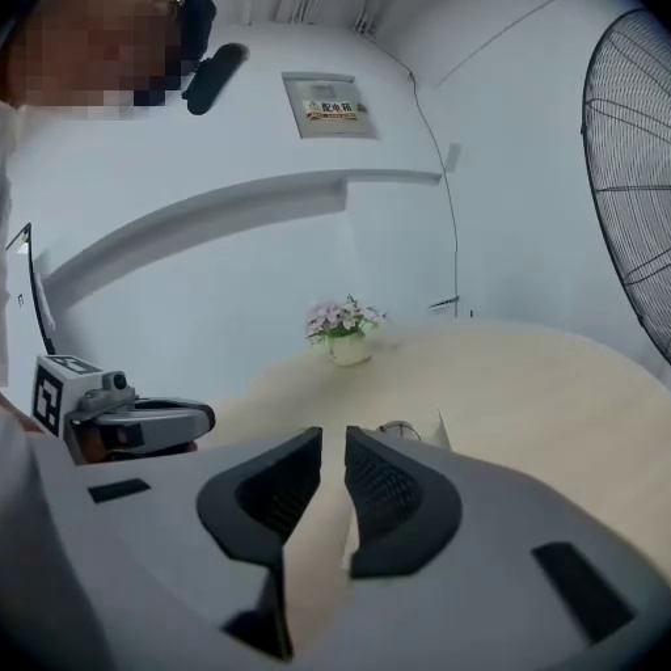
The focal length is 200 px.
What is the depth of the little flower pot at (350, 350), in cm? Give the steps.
Real size: about 9.5 cm
Edge pixels: (331, 354), (367, 347)
Apparent size = sqrt((367 - 331)^2 + (354 - 347)^2) = 37 px
Distance from the camera = focal length * real size / apparent size = 200 * 9.5 / 37 = 51.4 cm
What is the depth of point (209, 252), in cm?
83.1
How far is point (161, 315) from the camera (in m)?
0.80
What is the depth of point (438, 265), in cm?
112.1
